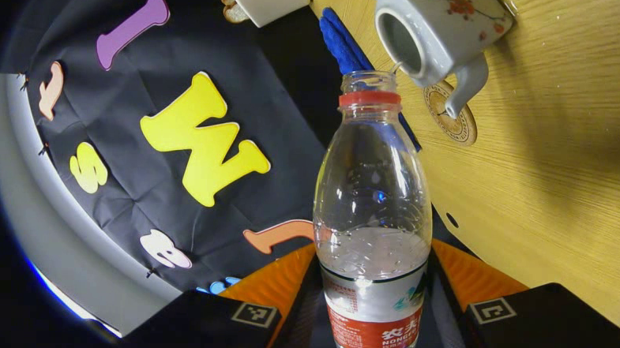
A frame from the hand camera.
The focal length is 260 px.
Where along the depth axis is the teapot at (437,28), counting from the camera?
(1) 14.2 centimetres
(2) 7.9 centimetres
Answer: (2) 7.9 centimetres
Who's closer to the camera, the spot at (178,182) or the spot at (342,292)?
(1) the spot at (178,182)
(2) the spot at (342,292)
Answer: (2) the spot at (342,292)
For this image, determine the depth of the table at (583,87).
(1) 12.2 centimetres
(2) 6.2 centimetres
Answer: (2) 6.2 centimetres
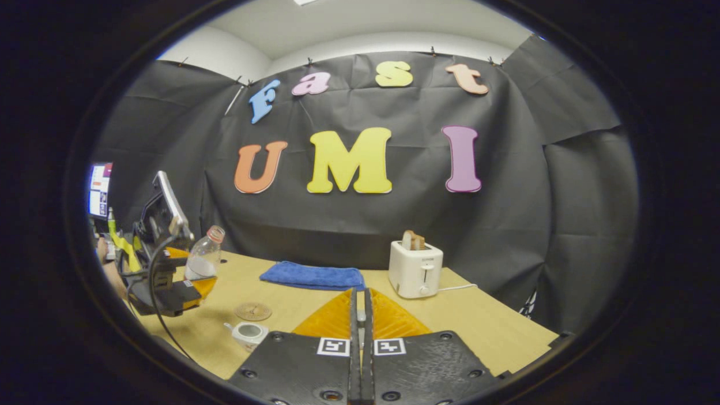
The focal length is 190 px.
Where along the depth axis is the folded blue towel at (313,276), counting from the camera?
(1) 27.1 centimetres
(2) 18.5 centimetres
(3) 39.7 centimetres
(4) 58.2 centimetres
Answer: (4) 58.2 centimetres
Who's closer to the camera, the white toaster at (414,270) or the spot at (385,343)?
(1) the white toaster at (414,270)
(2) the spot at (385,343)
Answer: (2) the spot at (385,343)
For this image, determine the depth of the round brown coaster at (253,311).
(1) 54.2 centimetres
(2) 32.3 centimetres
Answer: (2) 32.3 centimetres
